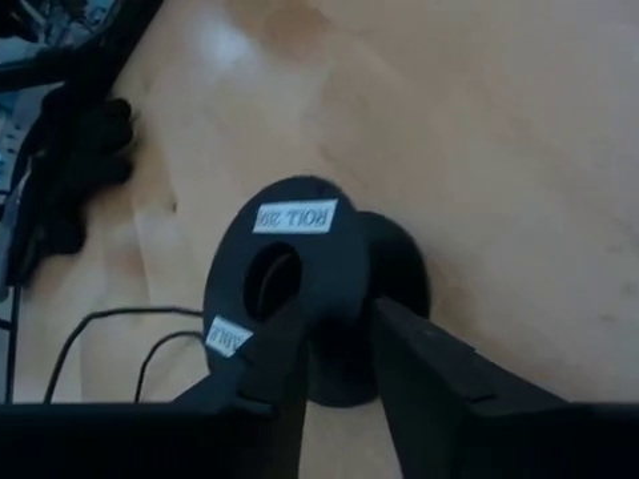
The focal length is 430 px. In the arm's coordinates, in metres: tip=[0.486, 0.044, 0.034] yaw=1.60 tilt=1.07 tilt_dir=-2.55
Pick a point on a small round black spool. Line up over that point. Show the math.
Small round black spool: at (274, 265)
Spot straight below the gripper: (345, 313)
Error right in the picture: about -0.022 m
Error up in the picture: about 0.019 m
Picture right, in the arm's axes = (cos(yaw), sin(yaw)) = (cos(1.60), sin(1.60)) = (-0.029, 1.000)
Picture up, in the arm's axes = (-sin(yaw), cos(yaw)) = (-1.000, -0.029)
Move = error right * picture right + error up * picture up = -0.022 * (-0.029, 1.000) + 0.019 * (-1.000, -0.029) = (-0.018, -0.023) m
New position = tip + move = (0.486, 0.044) + (-0.018, -0.023) = (0.468, 0.021) m
Length of the move = sqrt((-0.018)^2 + (-0.023)^2) = 0.029 m
Lined up before moving (within 0.02 m)? 0.029 >= 0.02, so no
